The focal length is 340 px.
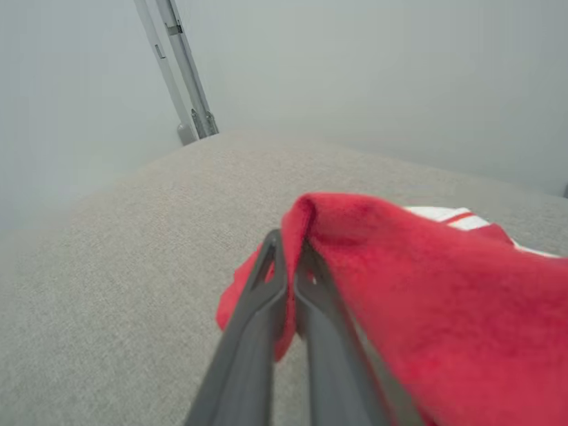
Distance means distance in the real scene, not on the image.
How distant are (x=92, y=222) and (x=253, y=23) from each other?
58.4 cm

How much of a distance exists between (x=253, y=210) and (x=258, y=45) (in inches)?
22.98

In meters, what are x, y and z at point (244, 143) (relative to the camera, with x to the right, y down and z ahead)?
(-0.059, -0.106, 0.512)

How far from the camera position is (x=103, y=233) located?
14.32 inches

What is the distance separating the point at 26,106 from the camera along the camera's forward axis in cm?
70.0

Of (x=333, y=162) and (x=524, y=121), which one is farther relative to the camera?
(x=524, y=121)

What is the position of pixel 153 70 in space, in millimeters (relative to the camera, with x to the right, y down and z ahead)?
(-350, -383, 898)

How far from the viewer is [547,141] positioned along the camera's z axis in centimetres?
48.7

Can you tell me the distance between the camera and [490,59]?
0.484m

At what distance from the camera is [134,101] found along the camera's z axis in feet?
2.899

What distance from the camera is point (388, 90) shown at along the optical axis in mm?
620

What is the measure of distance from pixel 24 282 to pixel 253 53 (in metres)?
0.679

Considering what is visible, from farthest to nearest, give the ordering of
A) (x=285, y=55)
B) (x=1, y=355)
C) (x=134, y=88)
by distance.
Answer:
1. (x=134, y=88)
2. (x=285, y=55)
3. (x=1, y=355)

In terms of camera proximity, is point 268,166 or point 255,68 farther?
point 255,68

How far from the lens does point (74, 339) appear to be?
25.2cm

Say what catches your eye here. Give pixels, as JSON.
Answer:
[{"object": "cloth", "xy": [493, 324]}]

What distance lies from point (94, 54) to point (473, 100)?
2.639 feet

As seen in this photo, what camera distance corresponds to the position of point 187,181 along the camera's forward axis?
1.405ft
